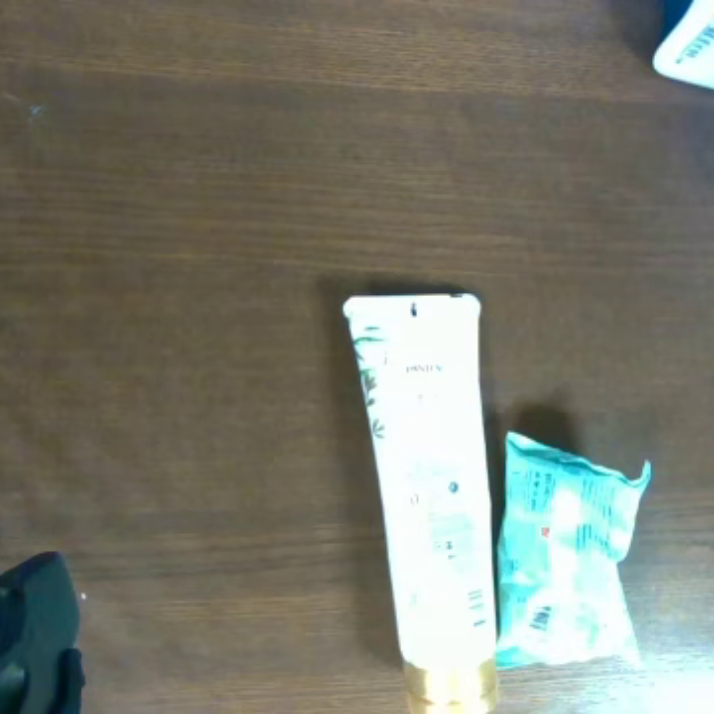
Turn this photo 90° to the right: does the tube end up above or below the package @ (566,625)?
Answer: Above
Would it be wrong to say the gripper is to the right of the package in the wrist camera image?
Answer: Yes
